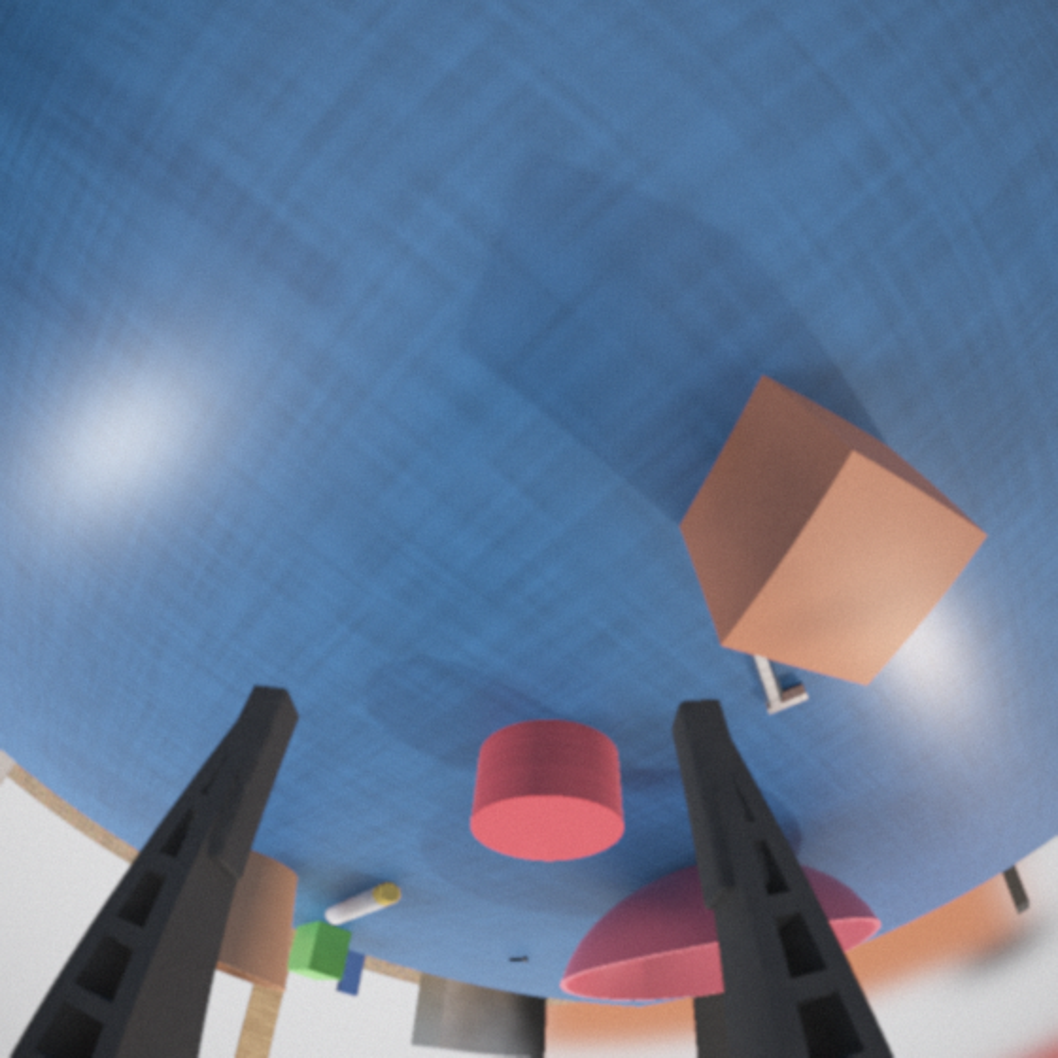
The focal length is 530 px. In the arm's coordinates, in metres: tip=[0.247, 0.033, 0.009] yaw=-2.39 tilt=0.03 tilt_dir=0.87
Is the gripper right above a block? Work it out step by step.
Block: pixel (820, 539)
Going straight down, the gripper lands at: (505, 528)
Error right in the picture ≈ 0.062 m
Error up in the picture ≈ 0.028 m (measured parallel to the ground, though from here the point appears below the landing spot)
Picture right, in the arm's axes = (cos(yaw), sin(yaw)) = (cos(-2.39), sin(-2.39)) = (-0.731, -0.683)
Picture up, in the arm's axes = (-sin(yaw), cos(yaw)) = (0.683, -0.731)
Move = error right · picture right + error up · picture up = 0.062 · (-0.731, -0.683) + 0.028 · (0.683, -0.731) = (-0.026, -0.063) m
New position = tip + move = (0.247, 0.033) + (-0.026, -0.063) = (0.221, -0.030) m
Length of the move = √((-0.026)² + (-0.063)²) = 0.068 m
Lined up (within 0.02 m)? 0.068 ≥ 0.02, so no
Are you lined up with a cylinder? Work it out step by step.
Cylinder: pixel (548, 790)
Going straight down, the gripper lands at: (505, 528)
Error right in the picture ≈ 0.014 m
Error up in the picture ≈ -0.082 m
Picture right, in the arm's axes = (cos(yaw), sin(yaw)) = (cos(-2.39), sin(-2.39)) = (-0.731, -0.683)
Picture up, in the arm's axes = (-sin(yaw), cos(yaw)) = (0.683, -0.731)
Move = error right · picture right + error up · picture up = 0.014 · (-0.731, -0.683) + (-0.082) · (0.683, -0.731) = (-0.066, 0.050) m
New position = tip + move = (0.247, 0.033) + (-0.066, 0.050) = (0.181, 0.083) m
Length of the move = √((-0.066)² + 0.050²) = 0.083 m
Lined up (within 0.02 m)? 0.083 ≥ 0.02, so no
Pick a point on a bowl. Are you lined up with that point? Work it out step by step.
Bowl: pixel (677, 928)
Going straight down, the gripper lands at: (505, 528)
Error right in the picture ≈ 0.078 m
Error up in the picture ≈ -0.187 m
Picture right, in the arm's axes = (cos(yaw), sin(yaw)) = (cos(-2.39), sin(-2.39)) = (-0.731, -0.683)
Picture up, in the arm's axes = (-sin(yaw), cos(yaw)) = (0.683, -0.731)
Move = error right · picture right + error up · picture up = 0.078 · (-0.731, -0.683) + (-0.187) · (0.683, -0.731) = (-0.185, 0.083) m
New position = tip + move = (0.247, 0.033) + (-0.185, 0.083) = (0.062, 0.116) m
Length of the move = √((-0.185)² + 0.083²) = 0.203 m
Lined up (within 0.02 m)? 0.203 ≥ 0.02, so no
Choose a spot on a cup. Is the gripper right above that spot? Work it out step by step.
Cup: pixel (259, 924)
Going straight down, the gripper lands at: (505, 528)
Error right in the picture ≈ -0.168 m
Error up in the picture ≈ -0.275 m
Picture right, in the arm's axes = (cos(yaw), sin(yaw)) = (cos(-2.39), sin(-2.39)) = (-0.731, -0.683)
Picture up, in the arm's axes = (-sin(yaw), cos(yaw)) = (0.683, -0.731)
Move = error right · picture right + error up · picture up = -0.168 · (-0.731, -0.683) + (-0.275) · (0.683, -0.731) = (-0.065, 0.316) m
New position = tip + move = (0.247, 0.033) + (-0.065, 0.316) = (0.182, 0.349) m
Length of the move = √((-0.065)² + 0.316²) = 0.323 m
Lined up (within 0.02 m)? 0.323 ≥ 0.02, so no
